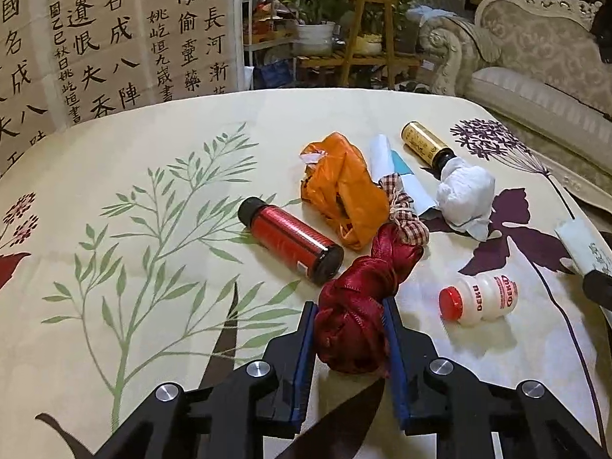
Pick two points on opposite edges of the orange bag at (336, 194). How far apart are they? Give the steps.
Real size ~ 3.6 cm
Endpoints: (319, 211), (366, 168)
Apparent size = sqrt((366 - 319)**2 + (211 - 168)**2) = 64 px
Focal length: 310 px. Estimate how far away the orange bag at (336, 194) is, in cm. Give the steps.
Depth = focal length * real size / apparent size = 310 * 3.6 / 64 = 17.4 cm
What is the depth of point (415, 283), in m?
0.168
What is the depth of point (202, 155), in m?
0.251
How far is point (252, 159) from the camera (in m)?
0.248
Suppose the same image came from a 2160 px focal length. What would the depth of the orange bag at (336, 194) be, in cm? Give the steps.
Depth = focal length * real size / apparent size = 2160 * 3.6 / 64 = 121.5 cm
